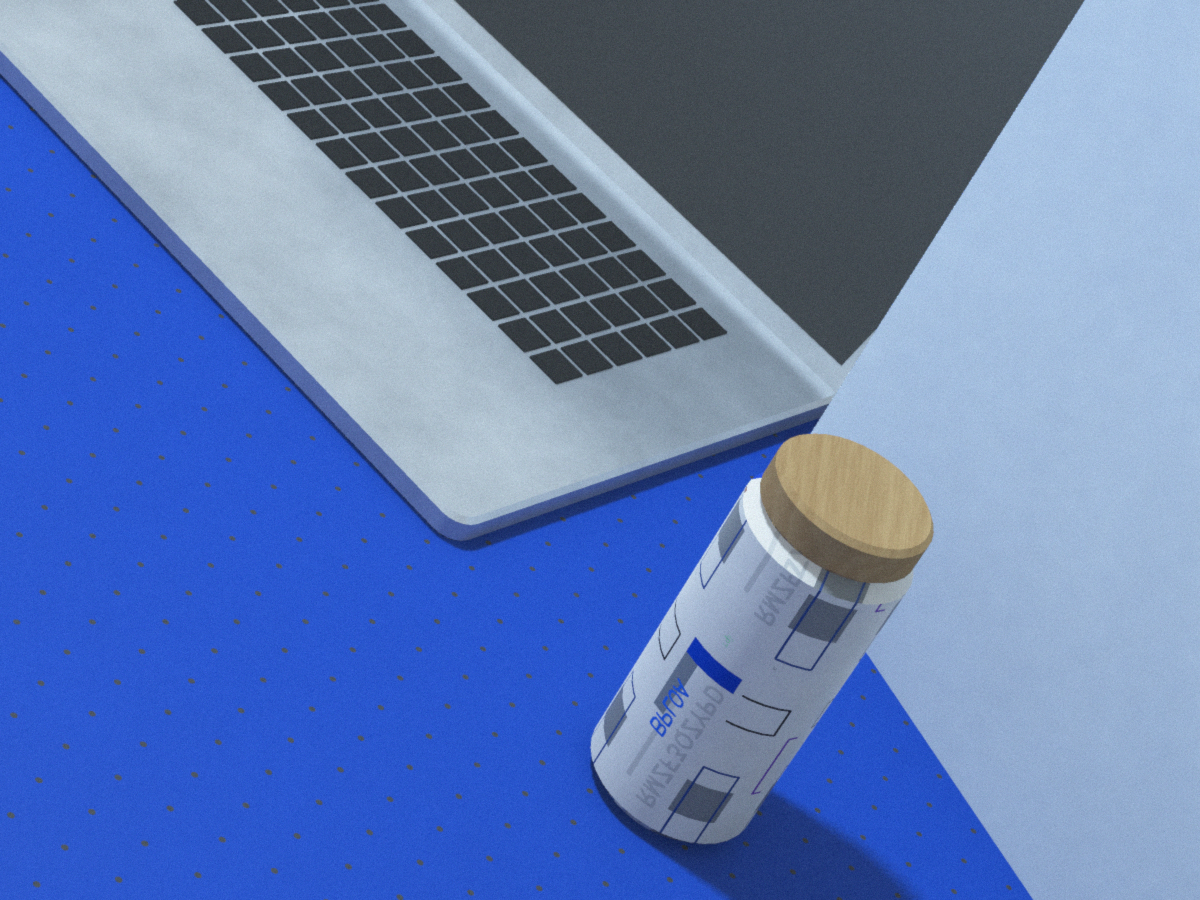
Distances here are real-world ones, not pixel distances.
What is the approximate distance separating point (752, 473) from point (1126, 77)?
9.62 inches

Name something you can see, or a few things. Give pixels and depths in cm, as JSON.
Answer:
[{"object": "laptop", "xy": [539, 205], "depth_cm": 124.7}]

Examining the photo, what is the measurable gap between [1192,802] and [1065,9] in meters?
0.38

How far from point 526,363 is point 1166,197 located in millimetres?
268

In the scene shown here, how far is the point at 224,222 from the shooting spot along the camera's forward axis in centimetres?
113.8

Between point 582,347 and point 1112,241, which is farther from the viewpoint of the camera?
point 582,347

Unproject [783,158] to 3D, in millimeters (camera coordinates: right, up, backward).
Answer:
(78, 124, -1268)

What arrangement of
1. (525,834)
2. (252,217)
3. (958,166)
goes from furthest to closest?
(958,166), (252,217), (525,834)

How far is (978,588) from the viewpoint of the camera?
1084 millimetres

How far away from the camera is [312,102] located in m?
1.23

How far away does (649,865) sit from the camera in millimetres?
987

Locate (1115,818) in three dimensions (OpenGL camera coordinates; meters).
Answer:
(0.178, -0.127, -1.032)

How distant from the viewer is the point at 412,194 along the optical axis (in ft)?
3.97

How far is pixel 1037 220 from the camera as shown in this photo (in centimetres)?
106.1

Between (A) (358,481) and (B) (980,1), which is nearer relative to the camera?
(A) (358,481)

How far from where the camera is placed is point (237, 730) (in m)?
0.95

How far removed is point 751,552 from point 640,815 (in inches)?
4.30

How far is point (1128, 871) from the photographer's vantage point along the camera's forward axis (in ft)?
3.37
